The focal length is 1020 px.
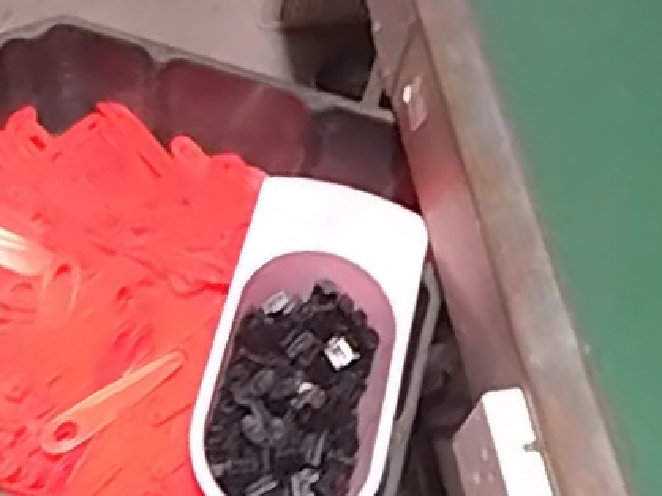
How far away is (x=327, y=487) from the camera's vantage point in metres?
0.785

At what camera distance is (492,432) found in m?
0.678

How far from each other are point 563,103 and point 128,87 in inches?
15.82

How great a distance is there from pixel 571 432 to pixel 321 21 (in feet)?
4.127

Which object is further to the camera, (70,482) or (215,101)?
(215,101)

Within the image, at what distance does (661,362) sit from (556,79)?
236 mm

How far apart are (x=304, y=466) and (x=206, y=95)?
36.3cm

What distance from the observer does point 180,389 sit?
2.707 ft

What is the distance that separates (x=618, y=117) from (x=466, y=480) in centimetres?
30.7

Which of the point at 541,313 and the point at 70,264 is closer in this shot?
the point at 541,313

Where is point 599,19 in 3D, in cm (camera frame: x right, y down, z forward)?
(21.5, -18.5, 86.2)

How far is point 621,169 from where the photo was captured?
795 millimetres

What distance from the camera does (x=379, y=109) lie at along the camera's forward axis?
927mm

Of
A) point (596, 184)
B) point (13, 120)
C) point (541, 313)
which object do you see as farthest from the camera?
point (13, 120)

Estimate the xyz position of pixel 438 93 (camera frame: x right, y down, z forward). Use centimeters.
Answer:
(8.2, -11.9, 81.0)

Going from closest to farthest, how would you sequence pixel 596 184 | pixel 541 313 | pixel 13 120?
pixel 541 313 → pixel 596 184 → pixel 13 120

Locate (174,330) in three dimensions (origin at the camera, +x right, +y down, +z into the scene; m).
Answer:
(-0.132, 0.070, 0.843)

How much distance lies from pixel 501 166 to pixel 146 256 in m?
0.310

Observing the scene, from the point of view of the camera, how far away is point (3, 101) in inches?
37.19

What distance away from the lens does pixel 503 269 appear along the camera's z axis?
0.732 m

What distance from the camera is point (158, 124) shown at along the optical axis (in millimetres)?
981

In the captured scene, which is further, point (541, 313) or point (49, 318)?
point (49, 318)

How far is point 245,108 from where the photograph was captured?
946mm
